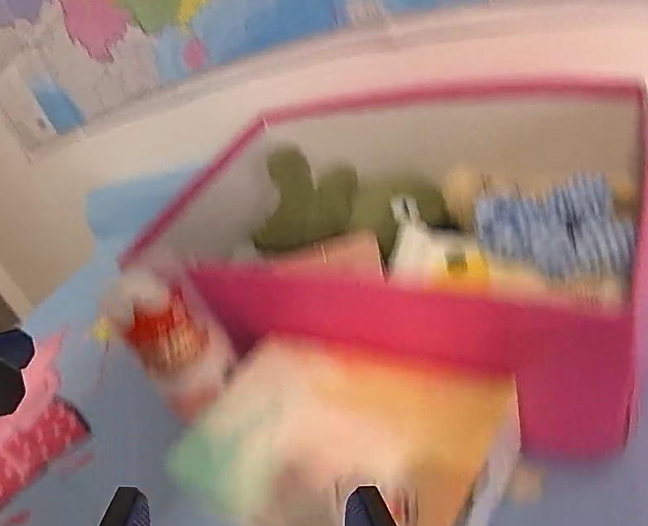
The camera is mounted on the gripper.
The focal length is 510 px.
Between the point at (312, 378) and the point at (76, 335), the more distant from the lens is the point at (76, 335).
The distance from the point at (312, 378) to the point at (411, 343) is 4.4 centimetres.
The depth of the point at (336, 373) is 20.8 centimetres.
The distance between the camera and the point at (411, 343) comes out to 19.6 centimetres.
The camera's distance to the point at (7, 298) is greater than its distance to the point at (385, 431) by 119.4 centimetres.
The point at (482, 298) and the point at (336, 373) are 7.5 centimetres apart.
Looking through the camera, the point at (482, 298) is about 16.2 centimetres away.
